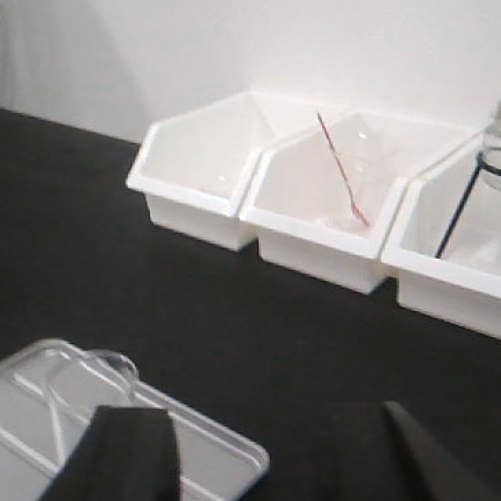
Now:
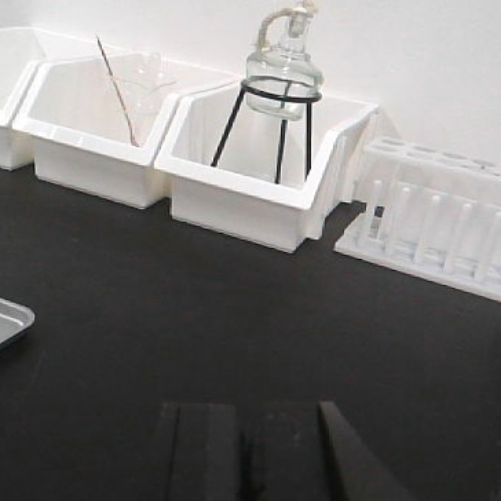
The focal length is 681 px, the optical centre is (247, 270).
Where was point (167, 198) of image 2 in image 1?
[392, 281]
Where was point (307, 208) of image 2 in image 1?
out of view
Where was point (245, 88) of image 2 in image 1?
[482, 165]
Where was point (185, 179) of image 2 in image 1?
[415, 274]
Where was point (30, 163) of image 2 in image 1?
[255, 242]
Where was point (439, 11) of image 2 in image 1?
out of view
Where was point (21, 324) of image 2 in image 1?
[257, 463]
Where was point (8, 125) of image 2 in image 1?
[236, 216]
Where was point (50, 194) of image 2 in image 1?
[275, 282]
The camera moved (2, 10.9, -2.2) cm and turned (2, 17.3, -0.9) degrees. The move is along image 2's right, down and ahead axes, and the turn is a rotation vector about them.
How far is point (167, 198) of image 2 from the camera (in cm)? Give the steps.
In image 1: (392, 281)
Lens distortion: small
With the camera's turn undone = (392, 281) rotated by (-2, -17.3, 0.9) degrees = (184, 305)
Disparity in y = 305 − 198 = 107 px
Pixels from centre = 305 − 270 = 35 px
Depth = (focal length × move down − pixels from centre × move ahead) ÷ disparity = (681 × 10.9 − 35 × (-2.2)) ÷ 107 = (7422.9 − (-77)) ÷ 107 = 7499.9 ÷ 107 = 70.1 cm
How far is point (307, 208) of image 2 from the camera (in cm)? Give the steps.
In image 1: out of view, so can't triangulate
Depth ≈ 59.1 cm
